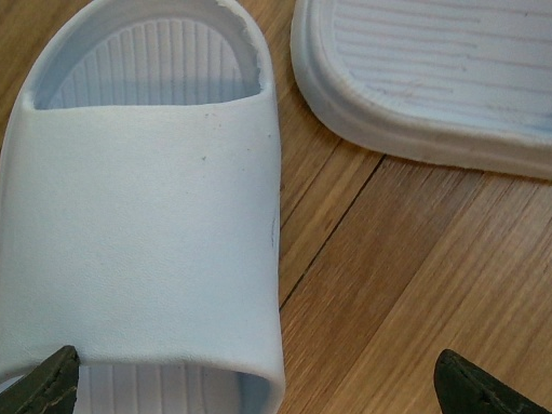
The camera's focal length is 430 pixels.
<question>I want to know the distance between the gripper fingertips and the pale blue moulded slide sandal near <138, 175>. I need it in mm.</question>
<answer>61</answer>
